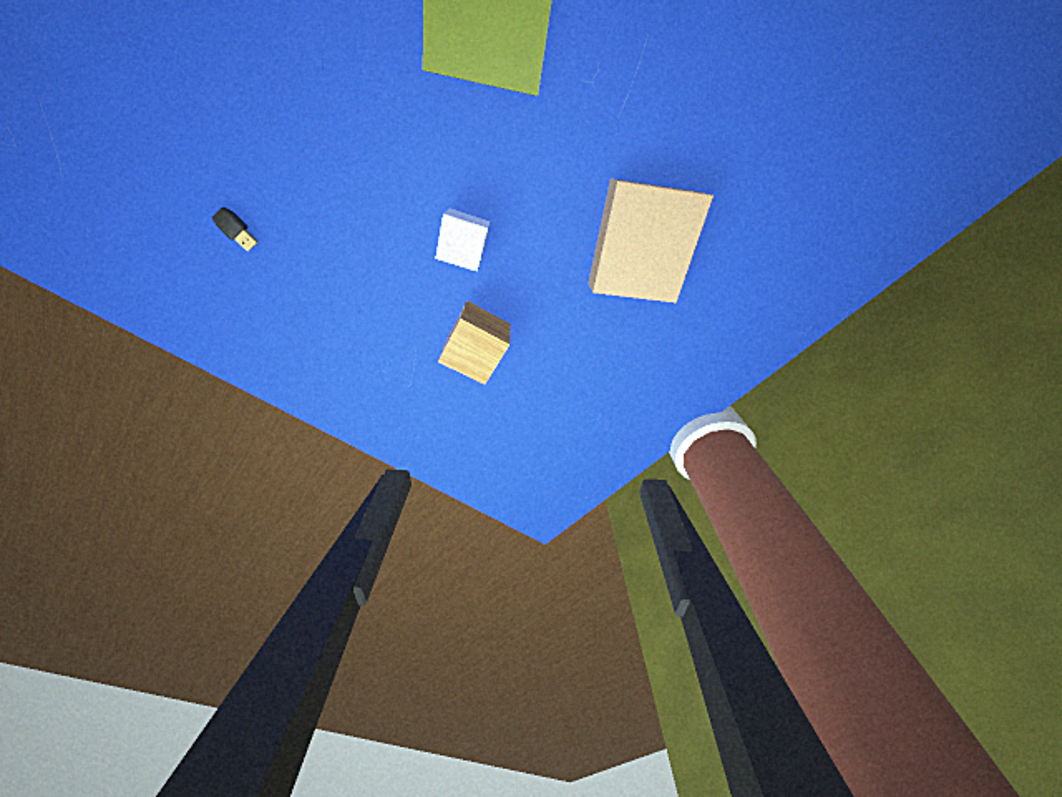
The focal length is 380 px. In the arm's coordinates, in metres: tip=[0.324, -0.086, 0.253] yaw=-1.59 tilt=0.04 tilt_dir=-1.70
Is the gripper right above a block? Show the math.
Block: pixel (475, 342)
Going straight down, the gripper lands at: (521, 271)
Offset right in the picture ~ -0.037 m
Offset up in the picture ~ -0.048 m
Picture right, in the arm's axes = (cos(yaw), sin(yaw)) = (cos(-1.59), sin(-1.59)) = (-0.019, -1.000)
Picture up, in the arm's axes = (-sin(yaw), cos(yaw)) = (1.000, -0.019)
Move = offset right * picture right + offset up * picture up = -0.037 * (-0.019, -1.000) + (-0.048) * (1.000, -0.019) = (-0.047, 0.038) m
Goal = tip + move = (0.324, -0.086) + (-0.047, 0.038) = (0.277, -0.048) m
Distance to move = sqrt((-0.047)**2 + 0.038**2) = 0.060 m
Lined up (within 0.02 m)? 0.060 >= 0.02, so no
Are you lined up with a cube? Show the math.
Cube: pixel (462, 239)
Going straight down, the gripper lands at: (521, 271)
Offset right in the picture ~ -0.046 m
Offset up in the picture ~ 0.031 m
Picture right, in the arm's axes = (cos(yaw), sin(yaw)) = (cos(-1.59), sin(-1.59)) = (-0.019, -1.000)
Picture up, in the arm's axes = (-sin(yaw), cos(yaw)) = (1.000, -0.019)
Move = offset right * picture right + offset up * picture up = -0.046 * (-0.019, -1.000) + 0.031 * (1.000, -0.019) = (0.032, 0.045) m
Goal = tip + move = (0.324, -0.086) + (0.032, 0.045) = (0.356, -0.041) m
Distance to move = sqrt(0.032**2 + 0.045**2) = 0.055 m
Lined up (within 0.02 m)? 0.055 >= 0.02, so no
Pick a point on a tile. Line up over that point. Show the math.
Tile: pixel (487, 40)
Going straight down, the gripper lands at: (521, 271)
Offset right in the picture ~ -0.026 m
Offset up in the picture ~ 0.148 m
Picture right, in the arm's axes = (cos(yaw), sin(yaw)) = (cos(-1.59), sin(-1.59)) = (-0.019, -1.000)
Picture up, in the arm's axes = (-sin(yaw), cos(yaw)) = (1.000, -0.019)
Move = offset right * picture right + offset up * picture up = -0.026 * (-0.019, -1.000) + 0.148 * (1.000, -0.019) = (0.148, 0.023) m
Goal = tip + move = (0.324, -0.086) + (0.148, 0.023) = (0.472, -0.063) m
Distance to move = sqrt(0.148**2 + 0.023**2) = 0.150 m
Lined up before moving (within 0.02 m)? 0.150 >= 0.02, so no
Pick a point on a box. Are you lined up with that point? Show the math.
Box: pixel (646, 239)
Going straight down, the gripper lands at: (521, 271)
Offset right in the picture ~ 0.096 m
Offset up in the picture ~ 0.034 m
Picture right, in the arm's axes = (cos(yaw), sin(yaw)) = (cos(-1.59), sin(-1.59)) = (-0.019, -1.000)
Picture up, in the arm's axes = (-sin(yaw), cos(yaw)) = (1.000, -0.019)
Move = offset right * picture right + offset up * picture up = 0.096 * (-0.019, -1.000) + 0.034 * (1.000, -0.019) = (0.032, -0.097) m
Goal = tip + move = (0.324, -0.086) + (0.032, -0.097) = (0.356, -0.183) m
Distance to move = sqrt(0.032**2 + (-0.097)**2) = 0.102 m
Lined up (within 0.02 m)? 0.102 >= 0.02, so no
